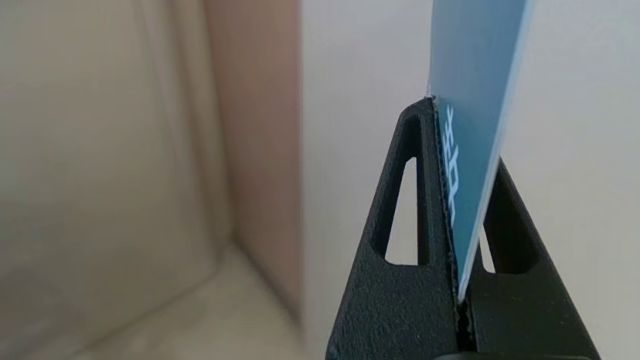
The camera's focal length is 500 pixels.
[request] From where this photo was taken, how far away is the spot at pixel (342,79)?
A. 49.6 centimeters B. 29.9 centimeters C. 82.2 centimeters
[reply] A
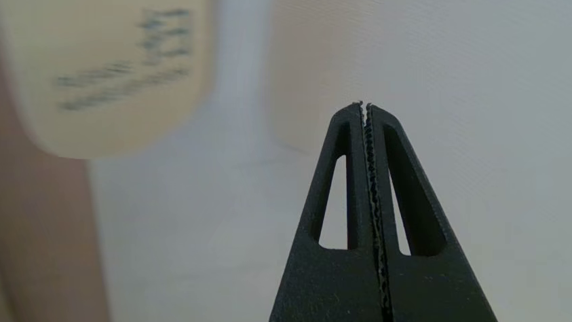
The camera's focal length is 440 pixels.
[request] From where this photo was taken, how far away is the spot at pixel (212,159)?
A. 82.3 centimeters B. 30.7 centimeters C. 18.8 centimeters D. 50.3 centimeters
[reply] B
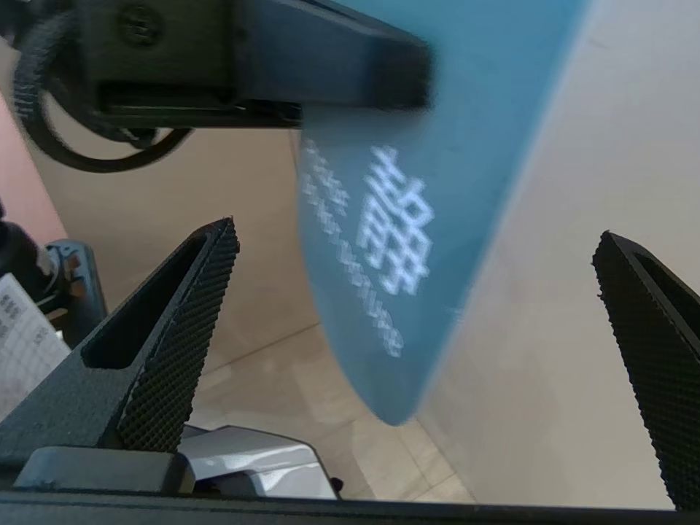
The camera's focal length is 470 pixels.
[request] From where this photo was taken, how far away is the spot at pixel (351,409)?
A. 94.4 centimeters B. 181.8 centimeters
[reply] A
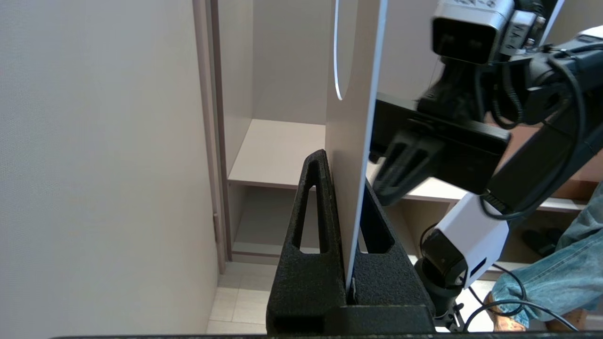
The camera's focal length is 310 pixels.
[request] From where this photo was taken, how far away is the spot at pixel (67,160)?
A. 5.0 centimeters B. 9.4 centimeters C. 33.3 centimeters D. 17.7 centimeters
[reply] C
